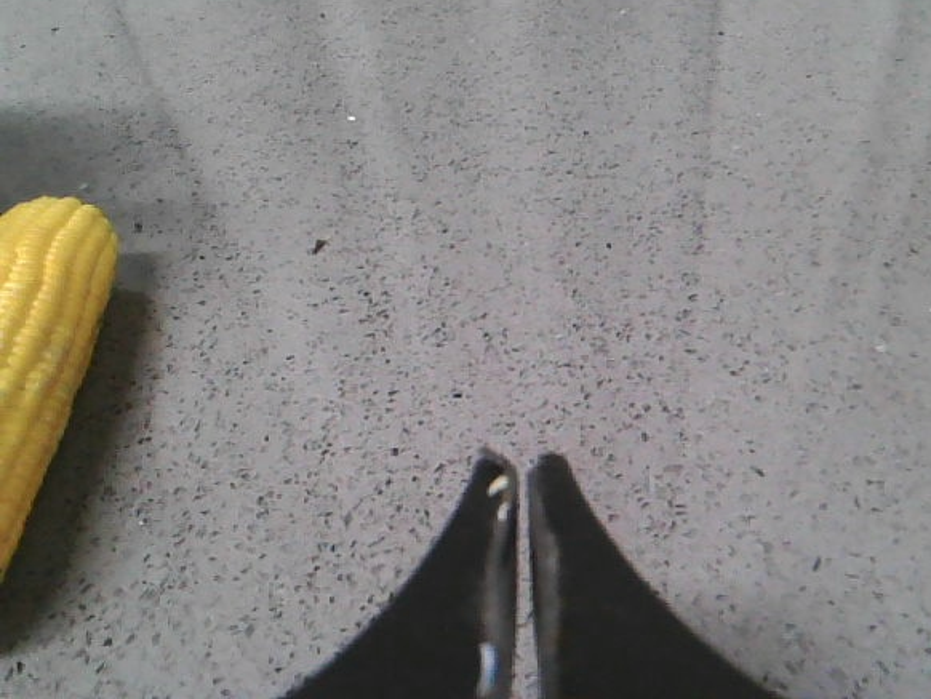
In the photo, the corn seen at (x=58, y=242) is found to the left of the gripper.
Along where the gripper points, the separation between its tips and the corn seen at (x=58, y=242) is 15 cm.
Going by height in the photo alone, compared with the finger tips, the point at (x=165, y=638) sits lower.
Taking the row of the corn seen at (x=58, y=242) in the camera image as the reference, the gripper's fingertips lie below it.
